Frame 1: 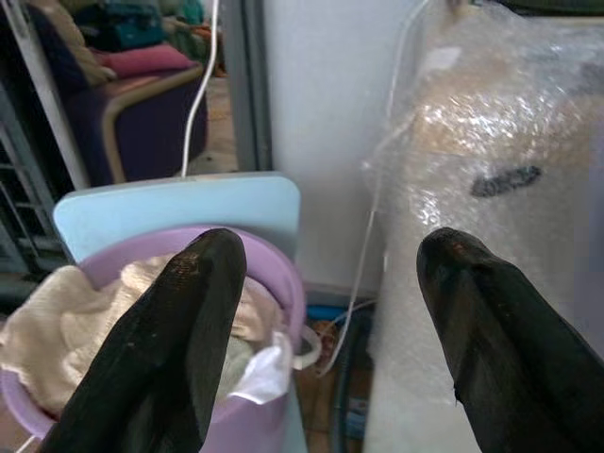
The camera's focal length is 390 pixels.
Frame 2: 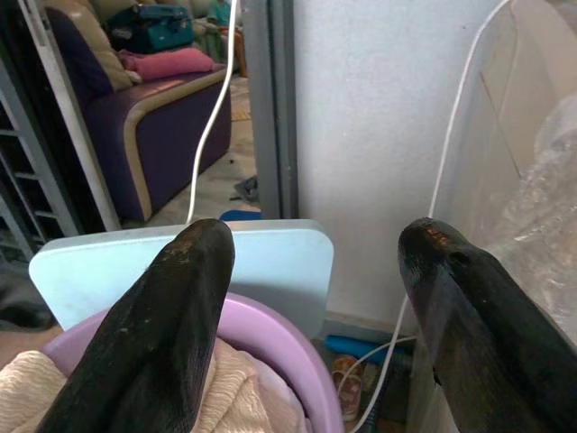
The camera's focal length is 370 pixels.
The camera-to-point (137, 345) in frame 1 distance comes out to 6.0 centimeters.
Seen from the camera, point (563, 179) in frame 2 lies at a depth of 18.1 centimeters.
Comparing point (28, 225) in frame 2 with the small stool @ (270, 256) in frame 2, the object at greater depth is point (28, 225) in frame 2.
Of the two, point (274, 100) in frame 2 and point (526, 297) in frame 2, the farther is point (274, 100) in frame 2.
